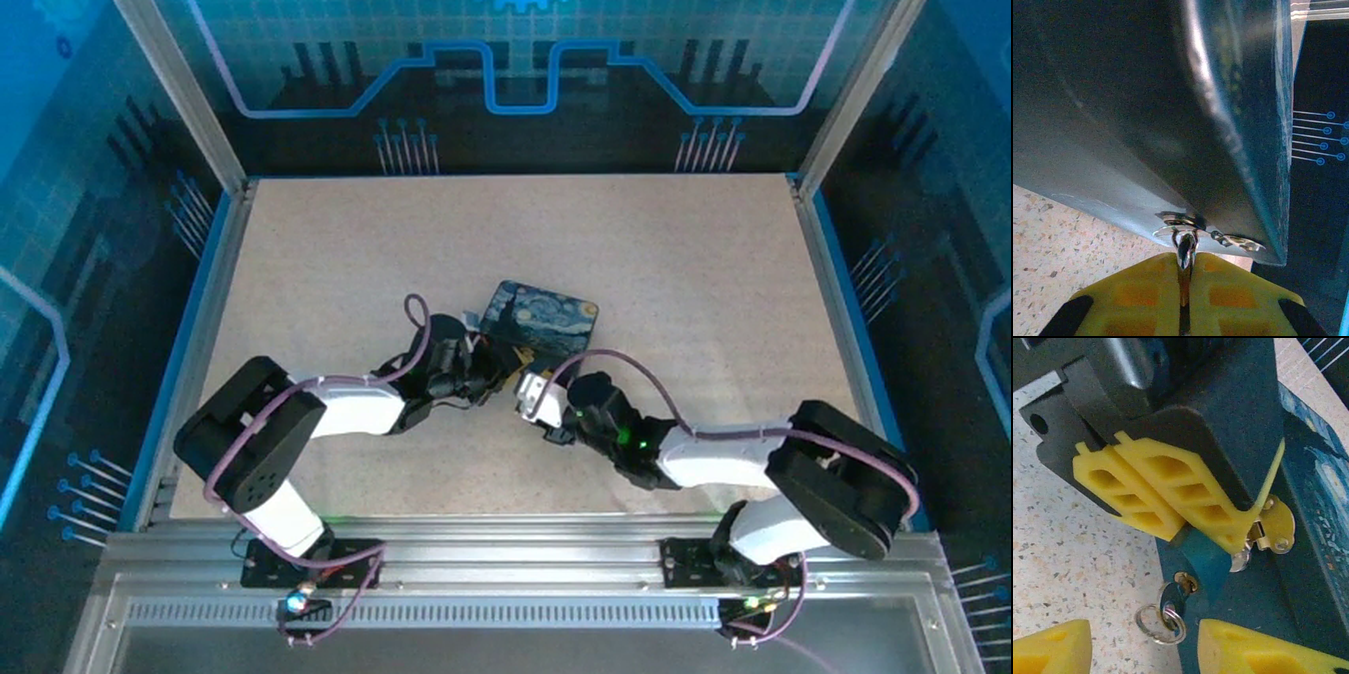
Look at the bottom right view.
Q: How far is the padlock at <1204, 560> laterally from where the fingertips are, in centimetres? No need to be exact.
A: 2 to the right
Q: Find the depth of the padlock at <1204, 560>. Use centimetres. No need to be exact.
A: 10
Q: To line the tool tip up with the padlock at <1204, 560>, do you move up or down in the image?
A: up
